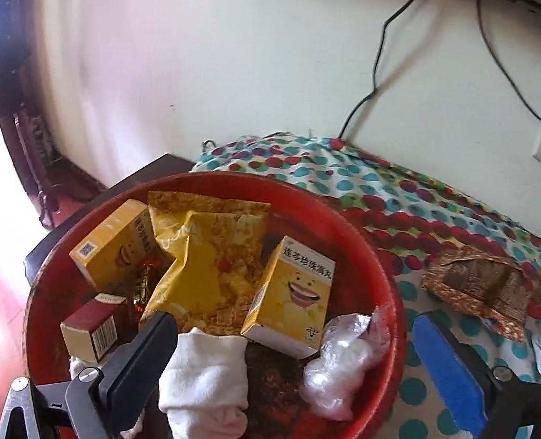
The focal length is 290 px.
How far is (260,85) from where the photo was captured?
48.2cm

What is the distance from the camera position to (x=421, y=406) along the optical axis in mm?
160

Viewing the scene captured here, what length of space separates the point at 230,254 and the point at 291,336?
0.091 metres

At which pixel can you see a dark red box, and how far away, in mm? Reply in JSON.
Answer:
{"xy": [90, 330], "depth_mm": 152}

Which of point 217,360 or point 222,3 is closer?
point 217,360

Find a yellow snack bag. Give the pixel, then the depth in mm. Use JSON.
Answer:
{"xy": [209, 261], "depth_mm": 216}

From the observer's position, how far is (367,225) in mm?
314

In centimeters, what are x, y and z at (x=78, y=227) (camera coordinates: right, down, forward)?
(-20.3, 0.6, 25.1)

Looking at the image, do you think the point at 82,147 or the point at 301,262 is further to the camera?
the point at 82,147

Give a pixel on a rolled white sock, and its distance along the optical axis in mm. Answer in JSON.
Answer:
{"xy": [204, 390], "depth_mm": 137}

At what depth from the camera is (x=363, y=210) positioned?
33.1 cm

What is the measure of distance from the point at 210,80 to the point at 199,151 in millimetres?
198

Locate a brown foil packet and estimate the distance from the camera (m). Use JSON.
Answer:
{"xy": [477, 284], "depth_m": 0.188}

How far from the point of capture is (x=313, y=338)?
18.2cm

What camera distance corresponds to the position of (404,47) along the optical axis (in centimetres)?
30.7

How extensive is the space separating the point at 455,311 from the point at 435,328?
19.5 cm

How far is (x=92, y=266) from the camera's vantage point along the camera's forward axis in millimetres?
208

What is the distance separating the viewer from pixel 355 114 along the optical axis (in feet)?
1.349

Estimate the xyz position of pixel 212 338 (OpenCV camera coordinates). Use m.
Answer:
(-0.037, 0.073, 0.164)

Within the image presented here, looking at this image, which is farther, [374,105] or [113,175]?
[113,175]

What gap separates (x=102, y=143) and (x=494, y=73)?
129.3cm

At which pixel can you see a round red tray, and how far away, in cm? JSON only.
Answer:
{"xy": [349, 246], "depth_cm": 26.4}
